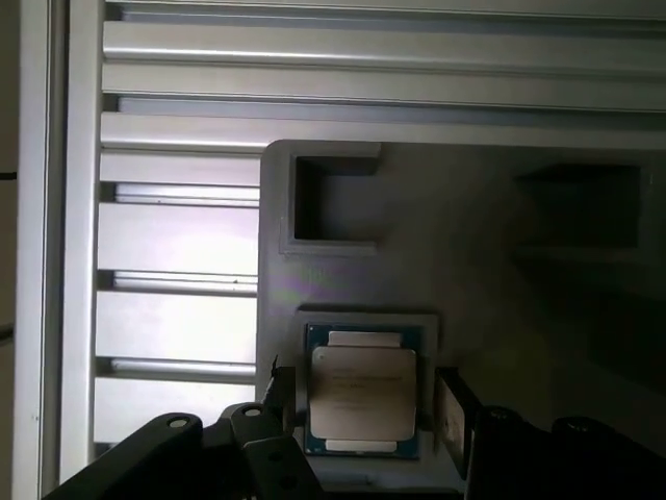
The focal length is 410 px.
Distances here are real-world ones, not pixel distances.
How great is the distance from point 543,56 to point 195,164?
0.16 meters

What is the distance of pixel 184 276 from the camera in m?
0.18

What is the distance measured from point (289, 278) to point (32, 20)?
6.34 inches

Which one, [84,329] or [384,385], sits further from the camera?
[84,329]

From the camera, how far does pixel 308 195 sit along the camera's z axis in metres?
0.17

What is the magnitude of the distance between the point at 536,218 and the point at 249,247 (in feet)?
0.41

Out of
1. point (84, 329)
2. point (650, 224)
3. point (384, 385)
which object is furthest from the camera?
point (84, 329)

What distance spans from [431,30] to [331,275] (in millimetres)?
117

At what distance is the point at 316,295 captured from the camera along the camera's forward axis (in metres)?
0.18

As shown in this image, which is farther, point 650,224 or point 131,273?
point 131,273

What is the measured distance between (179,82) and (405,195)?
0.11 meters

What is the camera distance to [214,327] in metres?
0.18

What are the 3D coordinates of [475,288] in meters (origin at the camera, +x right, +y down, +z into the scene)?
(0.060, 0.014, 0.176)

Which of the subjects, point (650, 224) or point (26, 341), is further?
point (26, 341)

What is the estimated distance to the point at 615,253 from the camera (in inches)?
5.40

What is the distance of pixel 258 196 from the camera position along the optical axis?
0.598 feet

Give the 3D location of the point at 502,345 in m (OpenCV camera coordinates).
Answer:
(0.072, 0.039, 0.176)

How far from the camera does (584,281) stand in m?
0.17

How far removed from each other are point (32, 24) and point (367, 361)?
0.677 ft

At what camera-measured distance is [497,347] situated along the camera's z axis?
17.6 cm

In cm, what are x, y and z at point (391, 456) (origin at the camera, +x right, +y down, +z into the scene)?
(2.4, 8.4, 17.0)

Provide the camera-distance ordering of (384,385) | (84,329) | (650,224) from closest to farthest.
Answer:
(650,224) → (384,385) → (84,329)

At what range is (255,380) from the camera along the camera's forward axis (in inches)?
7.06
